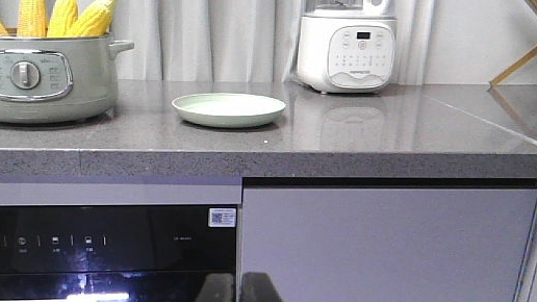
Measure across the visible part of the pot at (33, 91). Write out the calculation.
True span ≈ 12.1 cm
Opposite edges: (33, 122), (34, 39)
Apparent span = √((34 − 33)² + (122 − 39)²) = 83 px
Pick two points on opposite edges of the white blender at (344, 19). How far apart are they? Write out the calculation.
True span ≈ 20.4 cm
Opposite edges: (302, 18), (395, 22)
Apparent span = √((395 − 302)² + (22 − 18)²) = 93 px
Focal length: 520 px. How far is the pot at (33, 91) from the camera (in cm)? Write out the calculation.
Depth = focal length × true span ÷ apparent span = 520 × 12.1 ÷ 83 = 75.8 cm
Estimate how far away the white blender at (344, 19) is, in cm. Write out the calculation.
Depth = focal length × true span ÷ apparent span = 520 × 20.4 ÷ 93 = 114.1 cm
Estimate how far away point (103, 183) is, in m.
0.732
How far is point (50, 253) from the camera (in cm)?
76.5
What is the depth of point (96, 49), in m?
0.804
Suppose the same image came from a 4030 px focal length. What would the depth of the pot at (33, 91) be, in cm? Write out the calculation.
Depth = focal length × true span ÷ apparent span = 4030 × 12.1 ÷ 83 = 587.5 cm
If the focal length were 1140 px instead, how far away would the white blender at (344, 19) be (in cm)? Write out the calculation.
Depth = focal length × true span ÷ apparent span = 1140 × 20.4 ÷ 93 = 250.1 cm
